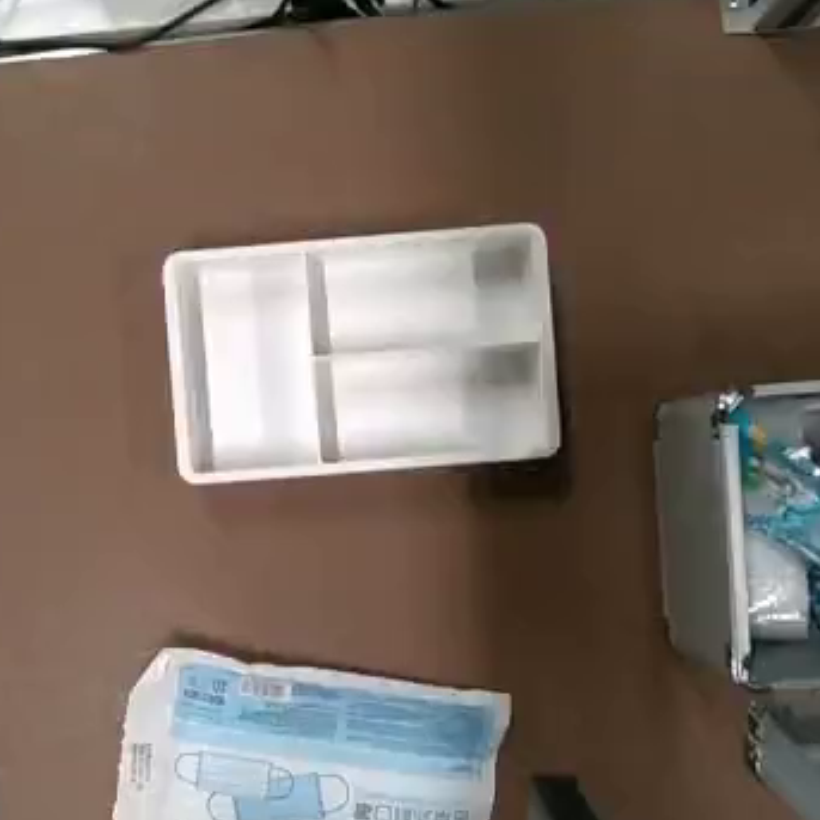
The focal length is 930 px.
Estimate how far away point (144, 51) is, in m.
0.607
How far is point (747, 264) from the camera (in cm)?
59.3
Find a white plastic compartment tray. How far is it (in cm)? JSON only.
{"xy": [359, 355], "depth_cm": 60.0}
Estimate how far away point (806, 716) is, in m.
0.471
